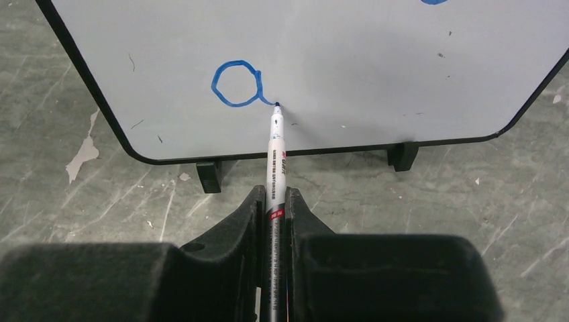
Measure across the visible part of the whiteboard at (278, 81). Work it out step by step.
True size: about 29.4 cm
Opposite edges: (85, 81), (543, 81)
Apparent size = 543 - 85 = 458 px
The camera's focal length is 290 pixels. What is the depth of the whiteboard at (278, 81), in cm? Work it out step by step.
Distance = focal length * true size / apparent size = 290 * 29.4 / 458 = 18.6 cm
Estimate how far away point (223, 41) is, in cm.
15.5
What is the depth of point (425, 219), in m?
0.262
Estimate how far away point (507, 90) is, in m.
0.202
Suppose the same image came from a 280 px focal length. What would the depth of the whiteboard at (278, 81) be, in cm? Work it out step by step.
Distance = focal length * true size / apparent size = 280 * 29.4 / 458 = 18.0 cm
